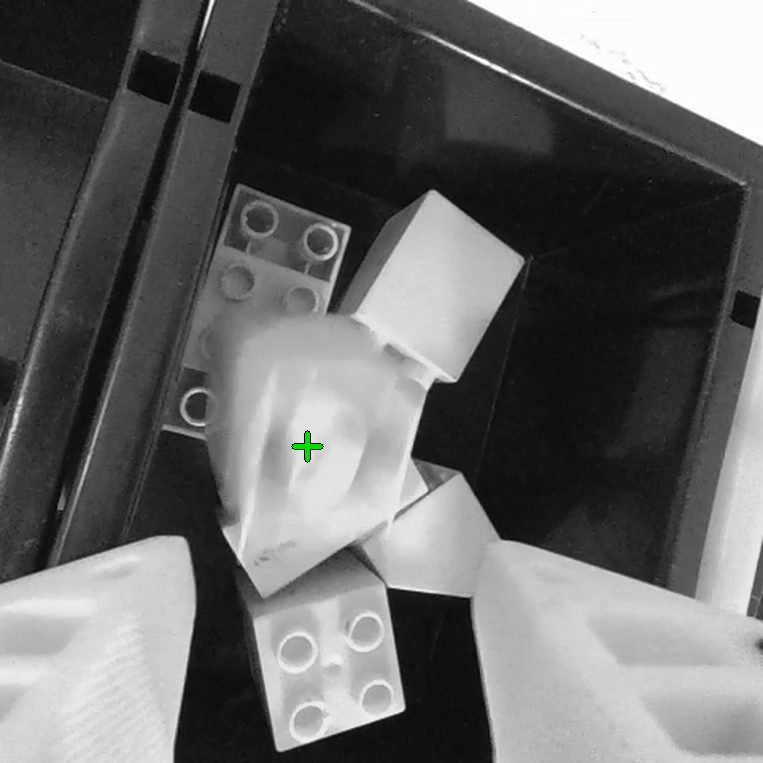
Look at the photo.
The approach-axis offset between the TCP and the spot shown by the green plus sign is 4.4 centimeters.
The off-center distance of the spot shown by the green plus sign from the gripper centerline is 0.6 centimeters to the left.
